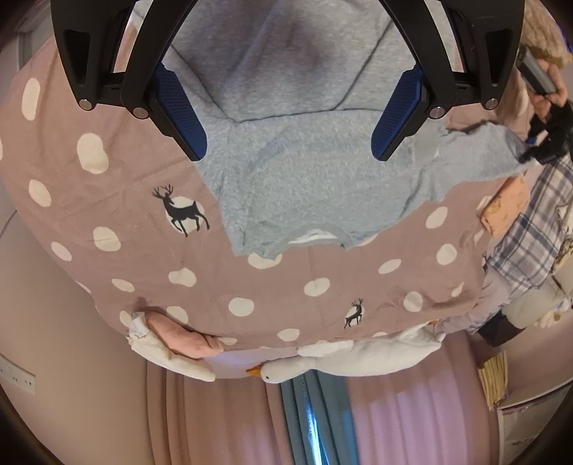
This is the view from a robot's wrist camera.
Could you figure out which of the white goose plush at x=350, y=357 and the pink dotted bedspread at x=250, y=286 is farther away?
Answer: the white goose plush
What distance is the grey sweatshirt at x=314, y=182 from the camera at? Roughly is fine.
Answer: approximately 31 centimetres
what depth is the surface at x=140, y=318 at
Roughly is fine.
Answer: approximately 43 centimetres
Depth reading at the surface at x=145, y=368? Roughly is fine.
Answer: approximately 100 centimetres
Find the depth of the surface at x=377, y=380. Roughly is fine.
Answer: approximately 101 centimetres
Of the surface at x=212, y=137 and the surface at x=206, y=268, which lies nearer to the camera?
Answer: the surface at x=212, y=137
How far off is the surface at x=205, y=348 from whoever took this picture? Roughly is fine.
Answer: approximately 50 centimetres
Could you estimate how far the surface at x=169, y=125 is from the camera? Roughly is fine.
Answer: approximately 8 centimetres
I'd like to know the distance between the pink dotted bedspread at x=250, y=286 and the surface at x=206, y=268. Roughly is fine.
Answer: approximately 12 centimetres
